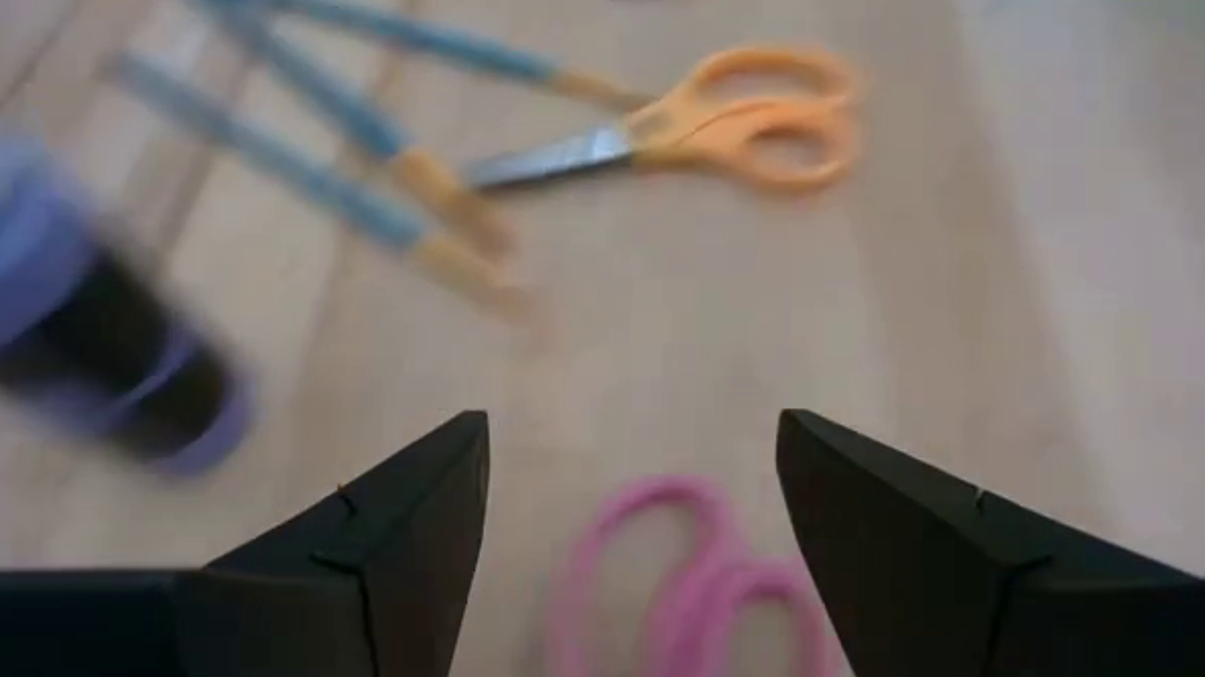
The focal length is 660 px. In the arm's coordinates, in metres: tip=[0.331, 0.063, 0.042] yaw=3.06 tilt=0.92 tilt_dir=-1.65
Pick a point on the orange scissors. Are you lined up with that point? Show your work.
Orange scissors: at (698, 129)
Where the gripper would land if lowered straight down: (620, 505)
Offset right in the image ≈ 0.026 m
Offset up in the image ≈ 0.108 m
Image right, in the arm's axes = (cos(yaw), sin(yaw)) = (cos(3.06), sin(3.06)) = (-0.997, 0.082)
Image up, in the arm's axes = (-sin(yaw), cos(yaw)) = (-0.082, -0.997)
Move = offset right * image right + offset up * image up = 0.026 * (-0.997, 0.082) + 0.108 * (-0.082, -0.997) = (-0.035, -0.106) m
Target = tip + move = (0.331, 0.063) + (-0.035, -0.106) = (0.296, -0.043) m
Length of the move = sqrt((-0.035)^2 + (-0.106)^2) = 0.112 m
Lined up (within 0.02 m)? 0.112 >= 0.02, so no
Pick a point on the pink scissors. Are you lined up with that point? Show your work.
Pink scissors: at (724, 580)
Where the gripper would land if lowered straight down: (620, 505)
Offset right in the image ≈ 0.020 m
Offset up in the image ≈ -0.016 m
Image right, in the arm's axes = (cos(yaw), sin(yaw)) = (cos(3.06), sin(3.06)) = (-0.997, 0.082)
Image up, in the arm's axes = (-sin(yaw), cos(yaw)) = (-0.082, -0.997)
Move = offset right * image right + offset up * image up = 0.020 * (-0.997, 0.082) + (-0.016) * (-0.082, -0.997) = (-0.019, 0.018) m
Target = tip + move = (0.331, 0.063) + (-0.019, 0.018) = (0.312, 0.081) m
Length of the move = sqrt((-0.019)^2 + 0.018^2) = 0.026 m
Lined up (within 0.02 m)? 0.026 >= 0.02, so no
